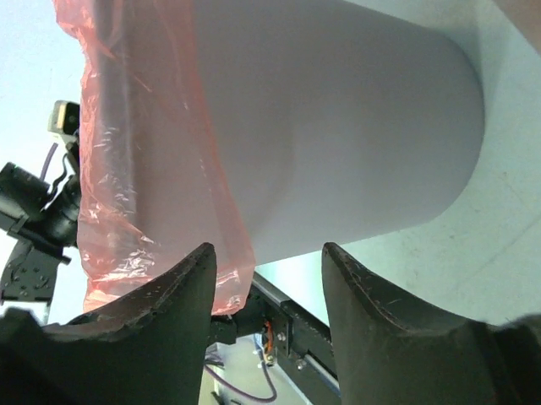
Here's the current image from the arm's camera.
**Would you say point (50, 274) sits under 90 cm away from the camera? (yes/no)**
yes

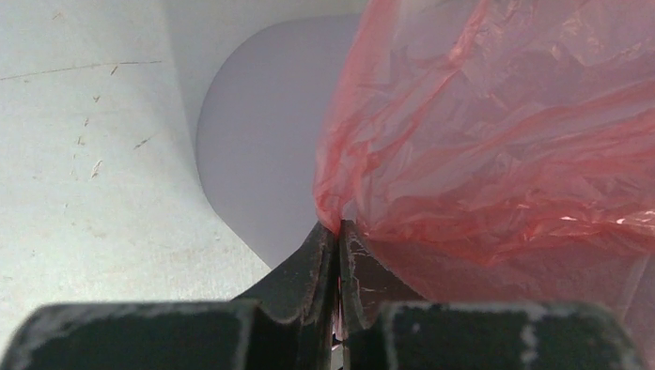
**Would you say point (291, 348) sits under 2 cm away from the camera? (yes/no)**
no

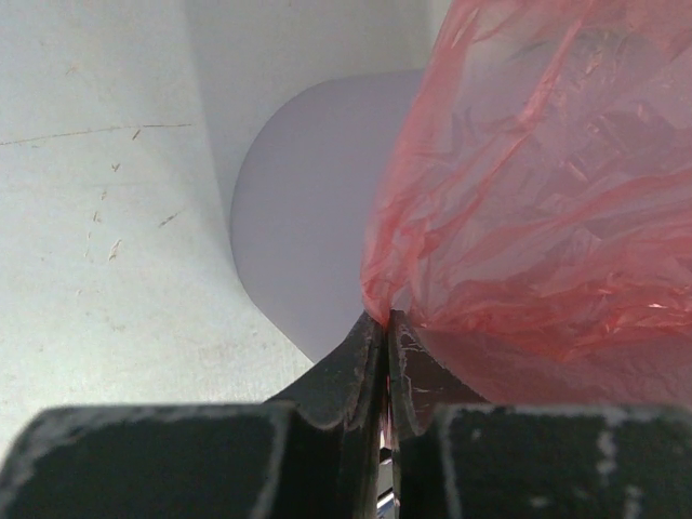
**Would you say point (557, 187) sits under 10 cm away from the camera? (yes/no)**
no

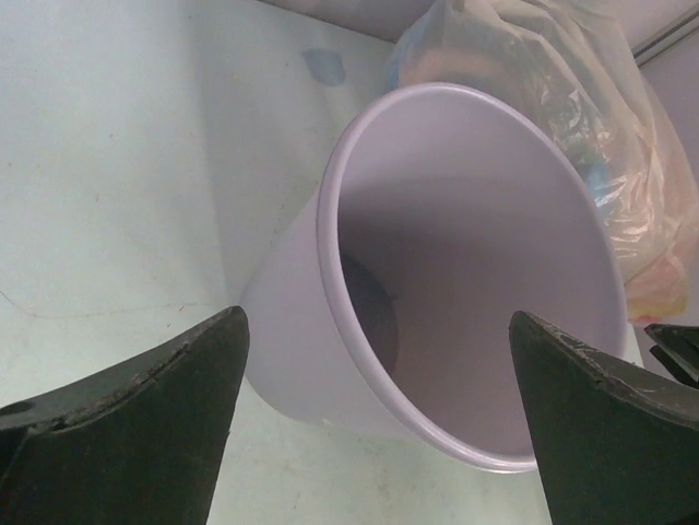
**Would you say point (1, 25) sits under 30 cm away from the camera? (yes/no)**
no

